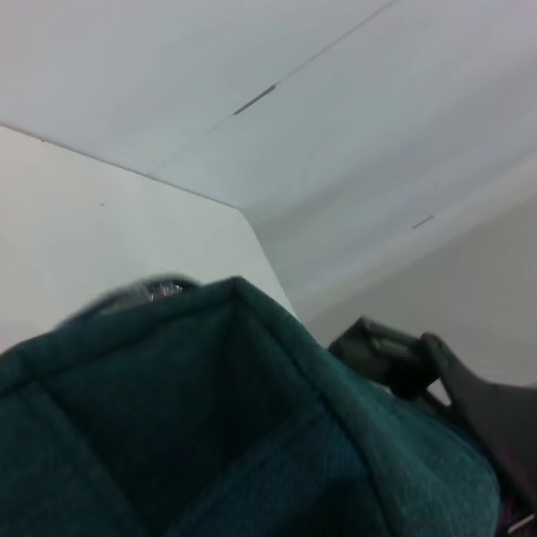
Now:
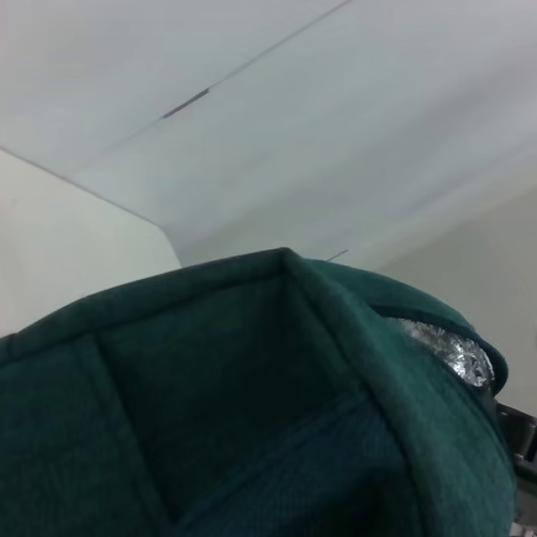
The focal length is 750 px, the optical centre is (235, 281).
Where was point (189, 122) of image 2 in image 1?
[258, 116]
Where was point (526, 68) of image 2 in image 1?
out of view
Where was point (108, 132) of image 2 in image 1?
[182, 131]
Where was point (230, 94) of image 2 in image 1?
[295, 87]
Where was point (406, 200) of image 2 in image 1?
[489, 166]
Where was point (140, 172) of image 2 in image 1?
[215, 162]
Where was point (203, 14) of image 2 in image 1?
[262, 22]
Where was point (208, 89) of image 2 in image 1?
[274, 85]
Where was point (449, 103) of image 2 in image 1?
[524, 72]
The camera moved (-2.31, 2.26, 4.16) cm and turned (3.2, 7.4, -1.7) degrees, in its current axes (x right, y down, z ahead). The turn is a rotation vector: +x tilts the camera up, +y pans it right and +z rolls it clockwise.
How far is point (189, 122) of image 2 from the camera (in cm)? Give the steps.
Same point in image 1: (258, 116)
Lens distortion: small
Corrected for the turn = (258, 116) rotated by (-3.2, -7.4, 1.7) degrees = (165, 158)
Parallax in y = 158 − 122 = 36 px
Pixels from centre = 158 − 281 = -123 px
Depth = (focal length × move down − pixels from centre × move ahead) / parallax = (750 × 2.26 − (-123) × 4.16) / 36 = (1695 − (-511.68)) / 36 = 2206.68 / 36 = 61.3 cm
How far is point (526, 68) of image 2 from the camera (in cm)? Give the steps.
Same point in image 1: out of view, so can't triangulate
Depth by eye ≈ 81.3 cm
